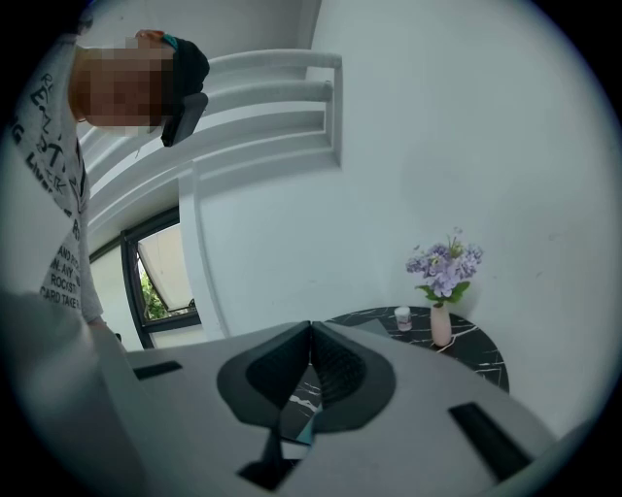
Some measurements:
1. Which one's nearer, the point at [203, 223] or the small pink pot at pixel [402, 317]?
small pink pot at pixel [402, 317]
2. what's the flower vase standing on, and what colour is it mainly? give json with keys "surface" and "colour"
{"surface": "table", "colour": "black"}
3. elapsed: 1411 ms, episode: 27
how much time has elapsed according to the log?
the elapsed time is 1411 ms.
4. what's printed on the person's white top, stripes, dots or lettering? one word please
lettering
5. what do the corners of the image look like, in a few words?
dark, from the round fisheye view
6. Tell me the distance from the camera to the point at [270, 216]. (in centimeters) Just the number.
80.7
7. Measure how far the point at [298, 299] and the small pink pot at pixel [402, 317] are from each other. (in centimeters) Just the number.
51.7
